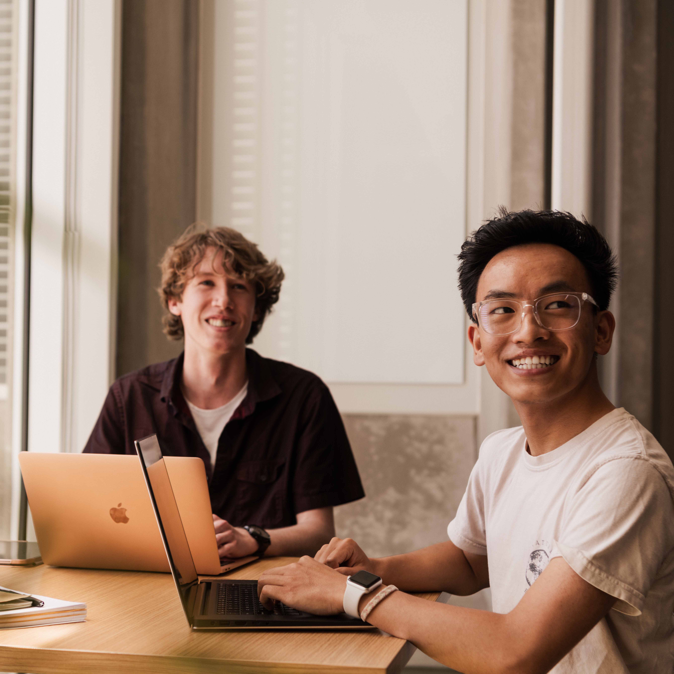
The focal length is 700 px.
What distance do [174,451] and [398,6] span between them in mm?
2150

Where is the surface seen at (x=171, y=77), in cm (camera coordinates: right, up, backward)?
(-69, 109, -294)

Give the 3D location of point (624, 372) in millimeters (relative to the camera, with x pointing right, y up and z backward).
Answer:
(1087, -135, -2645)

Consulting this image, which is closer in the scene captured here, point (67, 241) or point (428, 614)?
point (428, 614)

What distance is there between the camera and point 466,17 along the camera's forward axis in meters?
2.95

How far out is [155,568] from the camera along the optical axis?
4.16ft

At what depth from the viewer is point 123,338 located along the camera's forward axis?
2840mm

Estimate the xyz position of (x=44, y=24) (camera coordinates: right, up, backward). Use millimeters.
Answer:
(-1111, 1186, -2656)

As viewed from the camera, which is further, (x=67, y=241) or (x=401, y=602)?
(x=67, y=241)

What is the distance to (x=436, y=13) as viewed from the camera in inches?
117

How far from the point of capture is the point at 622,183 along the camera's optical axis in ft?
8.76

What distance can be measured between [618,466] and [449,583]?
0.44 metres

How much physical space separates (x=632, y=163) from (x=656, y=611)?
2119 millimetres

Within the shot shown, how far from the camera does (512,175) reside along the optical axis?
281 centimetres

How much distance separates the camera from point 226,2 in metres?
3.07

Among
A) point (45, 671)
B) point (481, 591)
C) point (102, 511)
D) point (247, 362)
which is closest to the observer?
point (45, 671)

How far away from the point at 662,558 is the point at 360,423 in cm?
203

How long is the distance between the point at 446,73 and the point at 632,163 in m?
0.86

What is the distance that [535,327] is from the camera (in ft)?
3.57

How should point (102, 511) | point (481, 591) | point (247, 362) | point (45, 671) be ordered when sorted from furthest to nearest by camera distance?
point (481, 591) → point (247, 362) → point (102, 511) → point (45, 671)

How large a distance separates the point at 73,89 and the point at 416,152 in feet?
4.58

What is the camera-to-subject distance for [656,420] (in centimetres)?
267

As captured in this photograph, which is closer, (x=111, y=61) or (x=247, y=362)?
(x=247, y=362)
